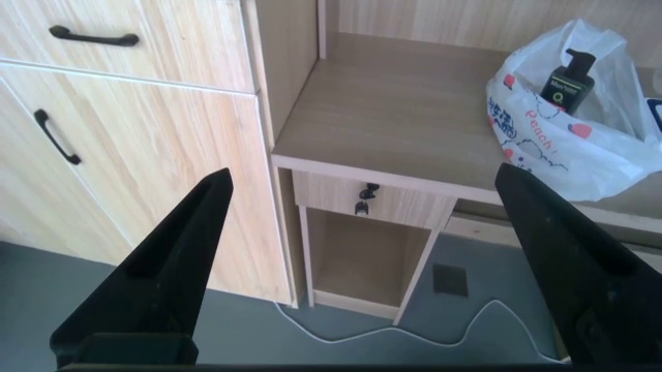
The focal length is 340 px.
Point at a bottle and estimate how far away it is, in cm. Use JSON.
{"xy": [569, 86], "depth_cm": 53.3}
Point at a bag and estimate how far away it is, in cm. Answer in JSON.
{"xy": [590, 151], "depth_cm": 45.2}
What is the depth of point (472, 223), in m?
0.575
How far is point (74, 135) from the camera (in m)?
0.602
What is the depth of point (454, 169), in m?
0.522
